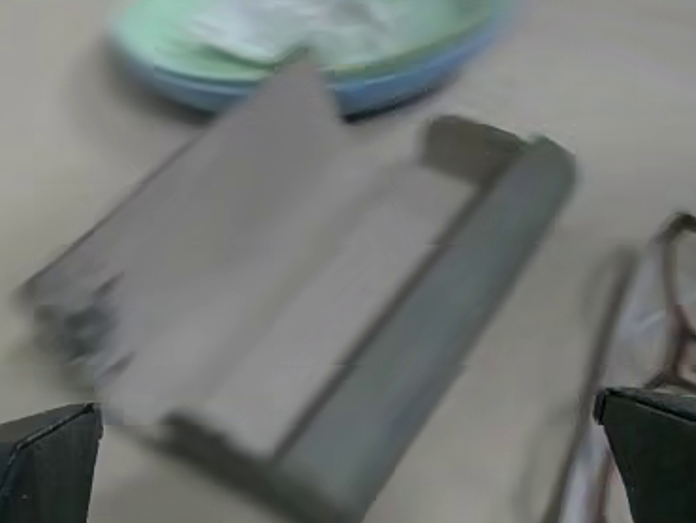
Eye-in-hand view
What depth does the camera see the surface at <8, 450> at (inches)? 2.9in.
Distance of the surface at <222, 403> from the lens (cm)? 21.1cm.
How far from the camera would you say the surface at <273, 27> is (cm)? 36.8cm.
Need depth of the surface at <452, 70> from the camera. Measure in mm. 322mm.
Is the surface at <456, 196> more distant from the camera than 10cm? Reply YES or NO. YES.
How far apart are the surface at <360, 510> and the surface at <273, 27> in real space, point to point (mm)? 261mm.
